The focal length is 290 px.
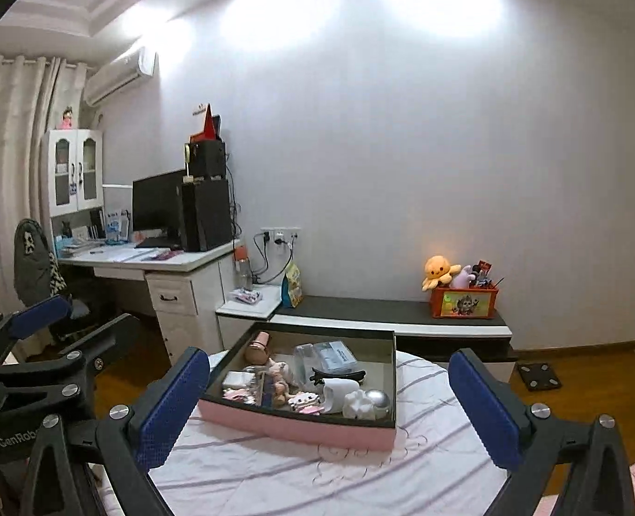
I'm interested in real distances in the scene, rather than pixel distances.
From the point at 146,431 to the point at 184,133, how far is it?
196.1 cm

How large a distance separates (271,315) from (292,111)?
1088 mm

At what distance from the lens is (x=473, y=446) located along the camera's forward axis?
0.897 ft

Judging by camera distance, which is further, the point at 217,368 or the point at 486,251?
the point at 486,251

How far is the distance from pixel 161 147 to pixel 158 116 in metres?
0.250

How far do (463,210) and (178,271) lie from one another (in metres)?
1.428

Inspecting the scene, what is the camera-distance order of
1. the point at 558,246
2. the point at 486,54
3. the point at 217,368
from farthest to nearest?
the point at 558,246 > the point at 486,54 > the point at 217,368

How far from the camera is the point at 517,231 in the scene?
1.275 metres

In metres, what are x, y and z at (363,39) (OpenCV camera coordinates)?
(0.243, -1.217, 1.234)

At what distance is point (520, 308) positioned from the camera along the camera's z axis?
53.40 inches

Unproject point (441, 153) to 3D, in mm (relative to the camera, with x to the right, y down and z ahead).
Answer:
(628, -539, 1296)

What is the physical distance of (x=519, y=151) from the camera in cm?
117.5

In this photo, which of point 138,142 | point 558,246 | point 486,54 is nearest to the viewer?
point 486,54

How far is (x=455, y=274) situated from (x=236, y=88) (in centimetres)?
160.5

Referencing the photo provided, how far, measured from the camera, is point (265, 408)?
0.322 metres

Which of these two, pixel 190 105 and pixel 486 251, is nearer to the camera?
pixel 486 251

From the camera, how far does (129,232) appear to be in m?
1.877

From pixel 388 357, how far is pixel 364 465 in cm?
23.6

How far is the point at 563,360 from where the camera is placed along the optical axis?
4.170 ft

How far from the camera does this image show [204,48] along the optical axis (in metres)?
1.446

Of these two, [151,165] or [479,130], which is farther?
[151,165]

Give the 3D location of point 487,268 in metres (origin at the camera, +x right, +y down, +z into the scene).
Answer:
(0.889, 0.046, 1.321)

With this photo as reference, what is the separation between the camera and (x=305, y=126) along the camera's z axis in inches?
56.32
